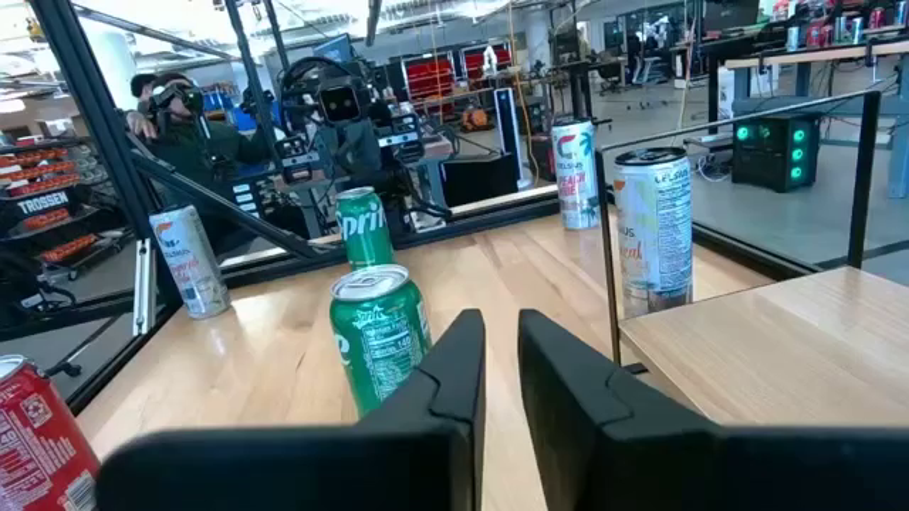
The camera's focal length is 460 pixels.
**Looking at the image, how far left or right of the fingertips is the green can seen at x=377, y=311? Tell me briefly.**
It comes to 0.059 m to the left.

**What advance is still needed to bring the fingertips level with the green can seen at x=377, y=311? Tell me briefly.**
Roughly 0.160 m ahead of the tips.

